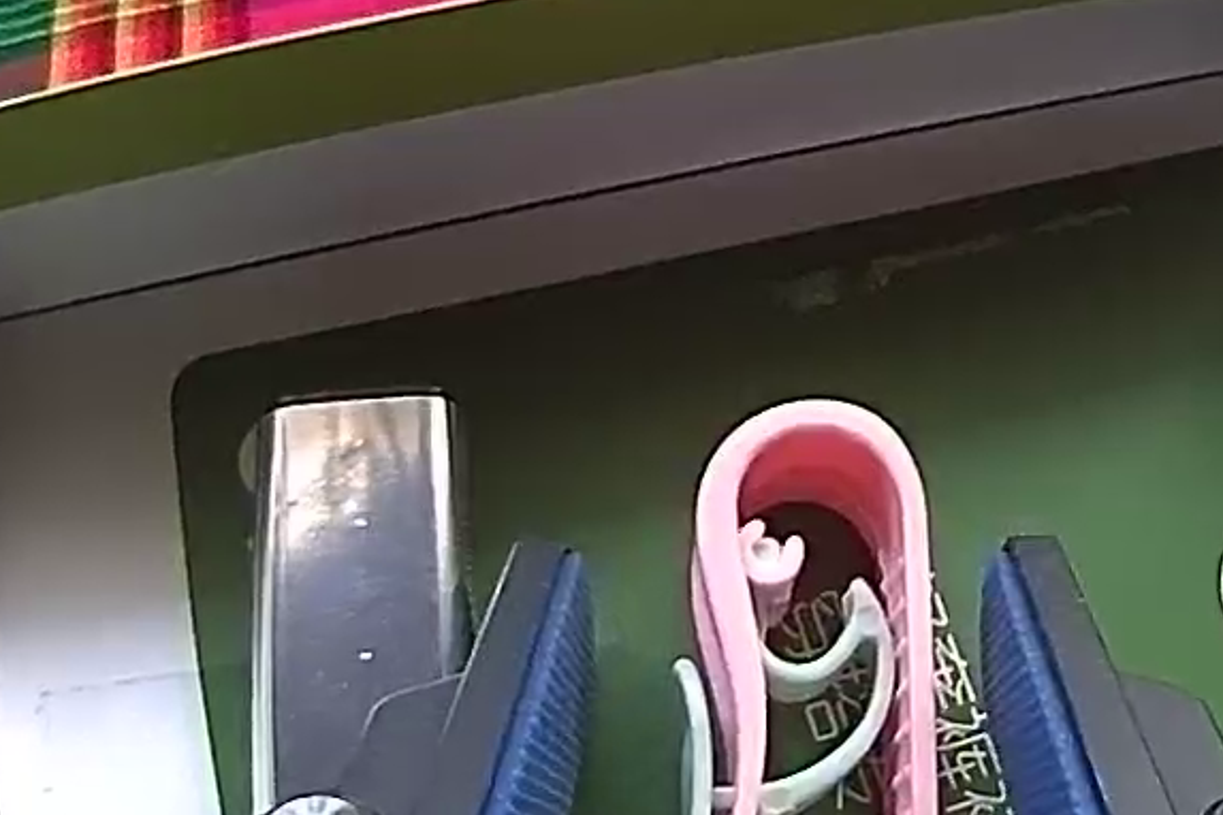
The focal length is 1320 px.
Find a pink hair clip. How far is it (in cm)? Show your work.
Location: (820, 449)
Edge pixels: (675, 671), (933, 669)
Size in the image = sqrt((933 - 675)^2 + (671 - 669)^2) = 258 px
Physical size: about 2.3 cm
Depth = focal length * physical size / size in the image = 1320 * 2.3 / 258 = 11.8 cm
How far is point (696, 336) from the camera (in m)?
0.15
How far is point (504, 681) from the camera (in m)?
0.10
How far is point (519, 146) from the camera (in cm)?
14.4
